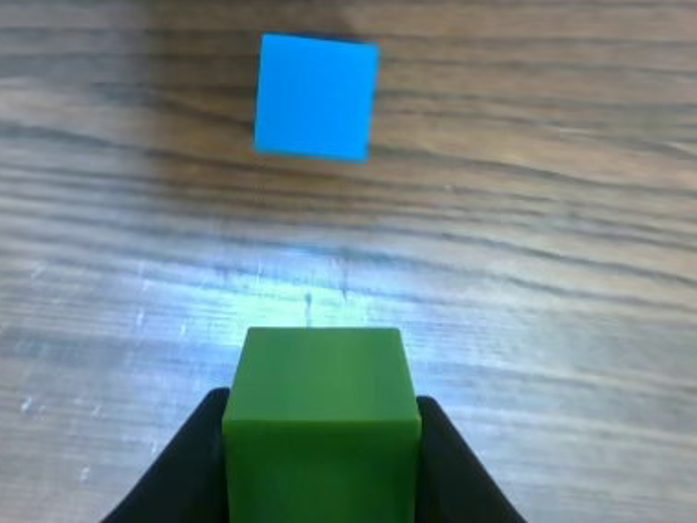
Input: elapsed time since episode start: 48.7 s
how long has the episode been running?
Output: 48.7 s
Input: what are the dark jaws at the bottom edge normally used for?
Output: They are used for gripping and holding objects.
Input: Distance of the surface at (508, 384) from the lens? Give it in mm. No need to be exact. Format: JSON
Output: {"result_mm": 189}
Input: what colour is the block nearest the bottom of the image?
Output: The block nearest the bottom is green.
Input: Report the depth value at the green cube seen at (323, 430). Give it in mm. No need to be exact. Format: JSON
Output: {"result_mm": 79}
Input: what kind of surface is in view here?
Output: brown wood-grain surface
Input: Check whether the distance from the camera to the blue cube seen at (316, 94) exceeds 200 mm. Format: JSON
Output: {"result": false}
